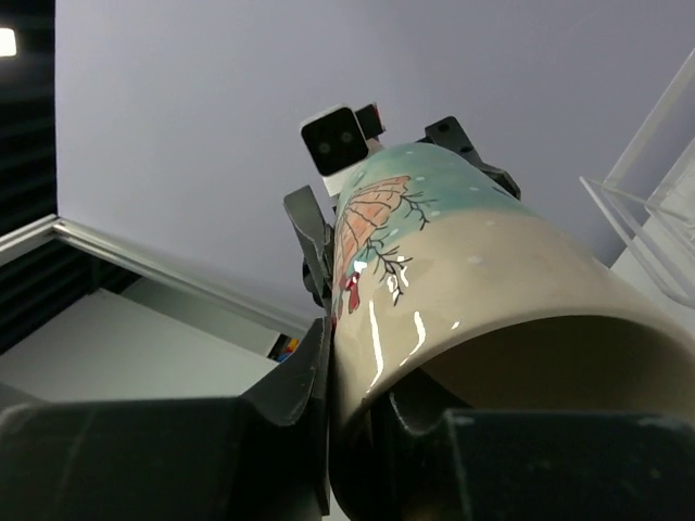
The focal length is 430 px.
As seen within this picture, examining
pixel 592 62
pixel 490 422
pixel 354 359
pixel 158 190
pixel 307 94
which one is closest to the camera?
pixel 490 422

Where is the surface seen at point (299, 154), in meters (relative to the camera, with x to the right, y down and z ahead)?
(-0.088, -0.173, 0.658)

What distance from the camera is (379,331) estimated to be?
0.099 meters

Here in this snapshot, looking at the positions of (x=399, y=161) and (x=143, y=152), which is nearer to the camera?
(x=399, y=161)

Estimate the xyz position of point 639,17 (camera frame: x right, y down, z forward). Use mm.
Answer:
(325, -287, 485)

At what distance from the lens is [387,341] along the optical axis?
95 mm

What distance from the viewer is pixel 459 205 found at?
0.405 ft

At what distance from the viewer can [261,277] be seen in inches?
31.21

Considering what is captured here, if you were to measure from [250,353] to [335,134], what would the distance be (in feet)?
9.870

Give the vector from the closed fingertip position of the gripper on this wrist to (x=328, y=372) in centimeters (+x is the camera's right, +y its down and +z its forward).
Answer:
(-0.5, 0.7, -4.7)

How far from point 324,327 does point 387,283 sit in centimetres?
3.3

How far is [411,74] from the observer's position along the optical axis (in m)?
0.564

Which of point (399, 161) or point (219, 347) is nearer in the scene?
point (399, 161)

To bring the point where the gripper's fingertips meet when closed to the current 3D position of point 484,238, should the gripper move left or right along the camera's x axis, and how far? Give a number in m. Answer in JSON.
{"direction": "right", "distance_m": 0.033}

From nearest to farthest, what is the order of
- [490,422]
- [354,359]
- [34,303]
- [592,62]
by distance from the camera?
[490,422] < [354,359] < [592,62] < [34,303]

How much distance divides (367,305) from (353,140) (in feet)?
0.730

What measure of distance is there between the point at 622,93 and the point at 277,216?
1.709 feet

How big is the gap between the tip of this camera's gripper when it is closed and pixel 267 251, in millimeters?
633

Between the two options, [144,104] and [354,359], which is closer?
[354,359]

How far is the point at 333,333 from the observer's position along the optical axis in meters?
0.124

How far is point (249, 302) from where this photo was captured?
82.4cm

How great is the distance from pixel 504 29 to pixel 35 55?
284.5 cm

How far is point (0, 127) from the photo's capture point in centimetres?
231.9

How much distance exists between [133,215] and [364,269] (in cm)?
78.7

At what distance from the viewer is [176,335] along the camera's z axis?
3107 millimetres

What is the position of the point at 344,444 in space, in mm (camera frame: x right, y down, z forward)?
(-3, 40, 96)

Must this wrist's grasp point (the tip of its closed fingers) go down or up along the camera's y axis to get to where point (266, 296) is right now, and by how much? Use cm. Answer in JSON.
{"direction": "down", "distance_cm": 3.8}
